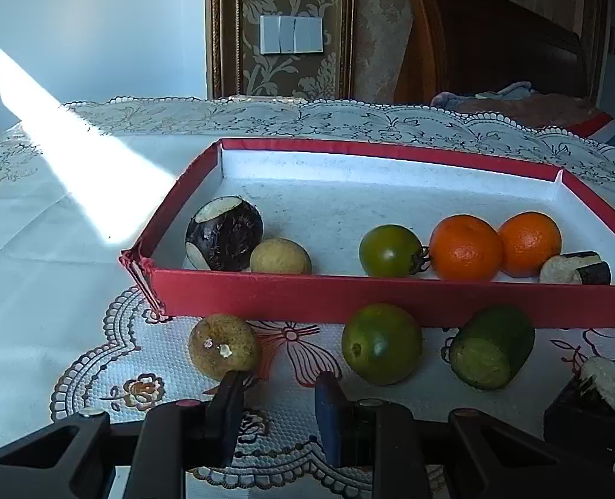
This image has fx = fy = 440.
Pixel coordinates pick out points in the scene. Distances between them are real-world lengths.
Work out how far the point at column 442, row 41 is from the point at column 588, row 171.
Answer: About 837mm.
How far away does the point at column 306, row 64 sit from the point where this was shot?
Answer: About 990mm.
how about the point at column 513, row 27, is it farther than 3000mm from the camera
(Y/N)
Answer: N
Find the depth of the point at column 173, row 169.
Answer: I'd say 383mm.
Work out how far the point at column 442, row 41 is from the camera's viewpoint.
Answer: That's 1153mm.
